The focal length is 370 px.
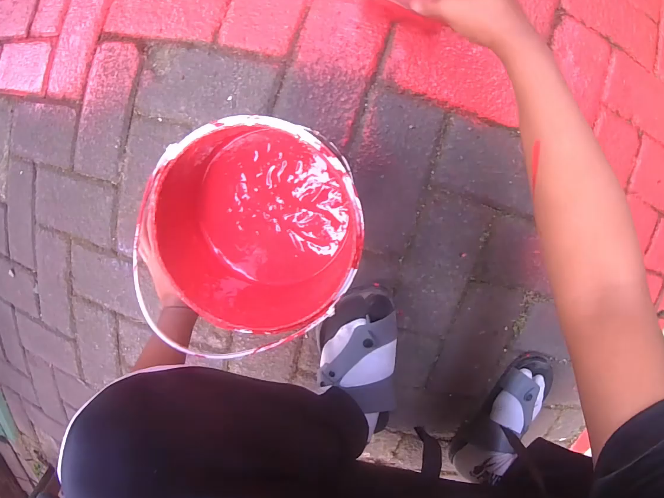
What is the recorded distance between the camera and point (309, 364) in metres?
0.540

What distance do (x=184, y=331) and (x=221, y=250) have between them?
13.6cm

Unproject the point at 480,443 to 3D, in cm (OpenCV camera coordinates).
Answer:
(24.0, 33.2, 51.5)

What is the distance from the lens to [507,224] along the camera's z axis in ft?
1.503

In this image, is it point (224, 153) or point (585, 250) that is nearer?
point (585, 250)

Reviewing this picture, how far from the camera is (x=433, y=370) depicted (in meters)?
0.540

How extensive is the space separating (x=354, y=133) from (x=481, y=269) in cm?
25.5

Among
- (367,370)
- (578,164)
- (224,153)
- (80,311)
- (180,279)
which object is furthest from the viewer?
(80,311)

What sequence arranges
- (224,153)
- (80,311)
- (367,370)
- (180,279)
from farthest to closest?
(80,311) > (367,370) > (224,153) > (180,279)

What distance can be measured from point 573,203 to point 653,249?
0.435m

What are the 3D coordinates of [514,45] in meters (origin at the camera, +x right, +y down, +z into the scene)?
(0.145, -0.172, 0.241)

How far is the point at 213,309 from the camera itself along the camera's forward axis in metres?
0.313

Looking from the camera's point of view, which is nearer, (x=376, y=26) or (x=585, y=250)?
(x=585, y=250)

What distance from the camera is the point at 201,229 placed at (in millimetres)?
383

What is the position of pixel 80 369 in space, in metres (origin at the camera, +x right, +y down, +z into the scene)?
(-0.536, 0.242, 0.594)

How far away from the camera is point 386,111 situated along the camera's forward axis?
42.2 cm

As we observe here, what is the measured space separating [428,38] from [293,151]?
22.9cm

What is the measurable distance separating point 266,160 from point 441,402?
0.472 m

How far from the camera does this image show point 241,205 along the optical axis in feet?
1.240

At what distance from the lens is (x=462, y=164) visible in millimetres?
438

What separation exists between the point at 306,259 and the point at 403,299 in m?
0.177

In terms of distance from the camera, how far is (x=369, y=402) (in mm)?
479
